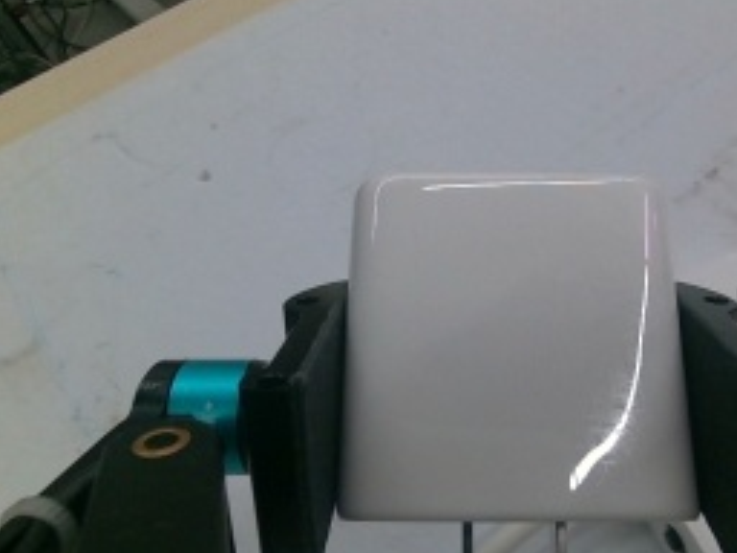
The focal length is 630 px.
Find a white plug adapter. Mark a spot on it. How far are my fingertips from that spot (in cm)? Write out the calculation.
Where the fingertips would meet: at (503, 364), depth ≈ 11.4 cm
White plug adapter: at (513, 410), depth ≈ 7.4 cm
Forward = object depth - fingertip depth = 7.4 - 11.4 = -4.0 cm
Right of the fingertips ≈ -0.2 cm
Down from the fingertips ≈ 0.3 cm
Total distance = √(forward² + right² + down²) = √((-4.0)² + (-0.2)² + 0.3²) = 4.0 cm
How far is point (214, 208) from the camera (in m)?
0.274
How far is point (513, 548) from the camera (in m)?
0.190
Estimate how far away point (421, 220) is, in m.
0.082
